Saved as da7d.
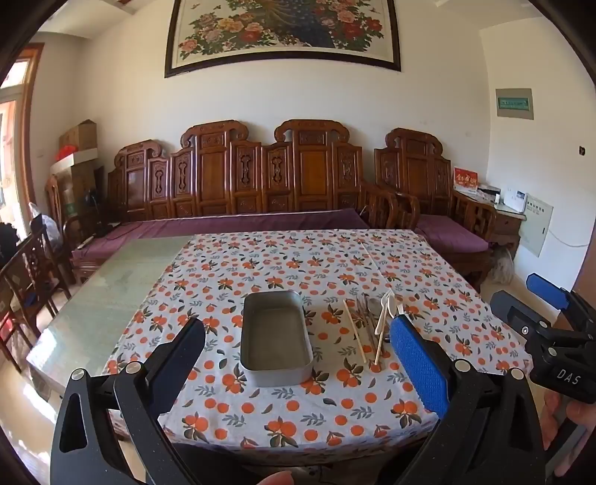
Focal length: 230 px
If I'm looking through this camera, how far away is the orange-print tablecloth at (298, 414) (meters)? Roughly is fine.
0.3
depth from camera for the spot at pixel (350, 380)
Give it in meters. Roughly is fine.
0.4
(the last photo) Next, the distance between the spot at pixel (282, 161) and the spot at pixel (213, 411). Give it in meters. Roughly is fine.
1.5
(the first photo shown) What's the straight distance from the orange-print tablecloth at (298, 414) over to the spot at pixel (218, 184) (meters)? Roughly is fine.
1.5
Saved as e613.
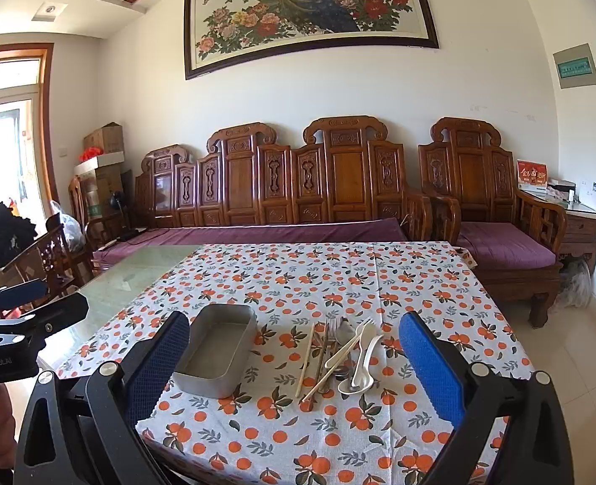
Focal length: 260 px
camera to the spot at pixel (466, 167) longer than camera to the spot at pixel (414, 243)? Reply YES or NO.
YES
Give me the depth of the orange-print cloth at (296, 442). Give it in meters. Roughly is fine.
0.3
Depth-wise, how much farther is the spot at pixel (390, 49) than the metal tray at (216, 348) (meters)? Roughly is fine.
0.8
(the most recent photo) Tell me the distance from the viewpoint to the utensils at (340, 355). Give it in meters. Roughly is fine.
0.4
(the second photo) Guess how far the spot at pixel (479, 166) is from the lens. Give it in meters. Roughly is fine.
1.3
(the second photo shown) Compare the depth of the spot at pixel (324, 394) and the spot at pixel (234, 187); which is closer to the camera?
spot at pixel (324, 394)
